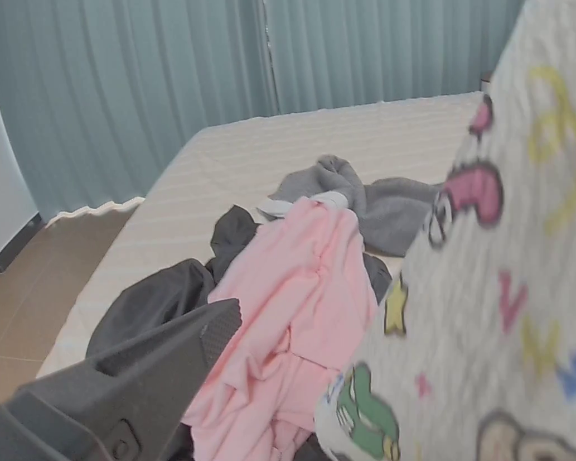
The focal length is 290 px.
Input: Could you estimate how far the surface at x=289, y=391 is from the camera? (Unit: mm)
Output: 219 mm
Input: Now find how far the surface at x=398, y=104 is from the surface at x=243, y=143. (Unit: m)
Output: 0.661 m
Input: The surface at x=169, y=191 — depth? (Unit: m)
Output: 0.745 m
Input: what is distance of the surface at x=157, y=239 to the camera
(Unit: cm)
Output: 57.4 cm
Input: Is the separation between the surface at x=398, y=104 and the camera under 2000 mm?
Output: yes
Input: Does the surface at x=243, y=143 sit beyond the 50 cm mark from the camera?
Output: yes
